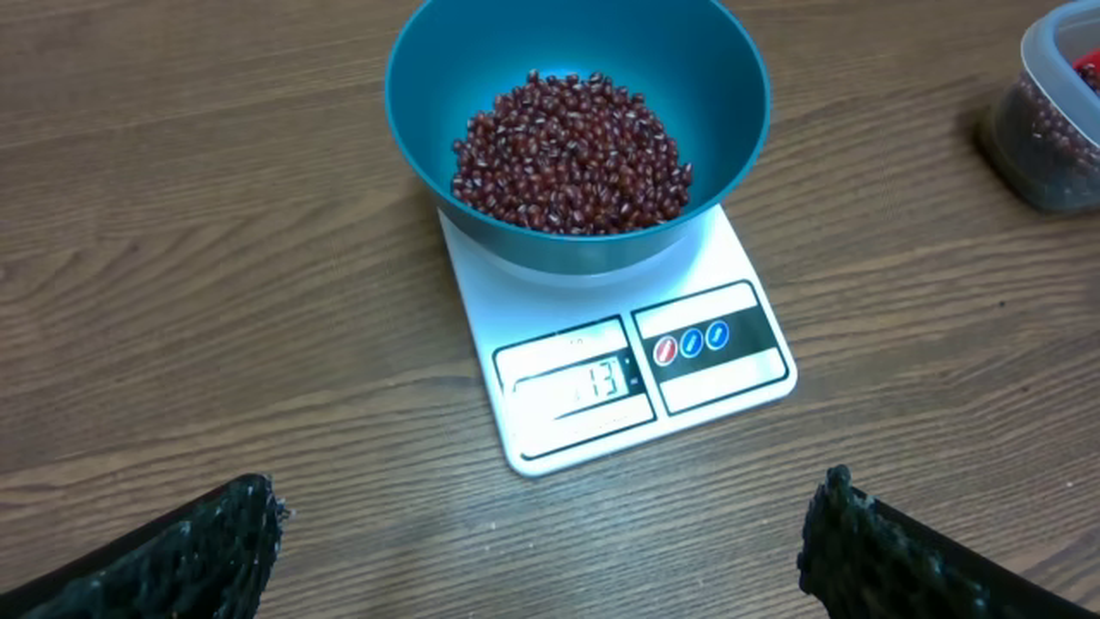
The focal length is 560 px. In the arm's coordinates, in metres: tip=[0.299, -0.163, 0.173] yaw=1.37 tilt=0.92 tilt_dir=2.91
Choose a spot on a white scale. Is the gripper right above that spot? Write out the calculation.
White scale: pixel (636, 351)
Spot straight below the gripper: (532, 557)
Error right in the image ≈ 0.049 m
Error up in the image ≈ 0.094 m
Image right, in the arm's axes = (cos(yaw), sin(yaw)) = (cos(1.37), sin(1.37)) = (0.199, 0.980)
Image up, in the arm's axes = (-sin(yaw), cos(yaw)) = (-0.980, 0.199)
Move = error right × image right + error up × image up = 0.049 × (0.199, 0.980) + 0.094 × (-0.980, 0.199) = (-0.082, 0.067) m
Target = tip + move = (0.299, -0.163) + (-0.082, 0.067) = (0.217, -0.096) m
Distance to move = √((-0.082)² + 0.067²) = 0.106 m
Lined up (within 0.02 m)? 0.106 ≥ 0.02, so no
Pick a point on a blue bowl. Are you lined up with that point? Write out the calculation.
Blue bowl: pixel (674, 50)
Spot straight below the gripper: (532, 557)
Error right in the image ≈ 0.068 m
Error up in the image ≈ 0.239 m
Image right, in the arm's axes = (cos(yaw), sin(yaw)) = (cos(1.37), sin(1.37)) = (0.199, 0.980)
Image up, in the arm's axes = (-sin(yaw), cos(yaw)) = (-0.980, 0.199)
Move = error right × image right + error up × image up = 0.068 × (0.199, 0.980) + 0.239 × (-0.980, 0.199) = (-0.221, 0.114) m
Target = tip + move = (0.299, -0.163) + (-0.221, 0.114) = (0.078, -0.049) m
Distance to move = √((-0.221)² + 0.114²) = 0.249 m
Lined up (within 0.02 m)? 0.249 ≥ 0.02, so no
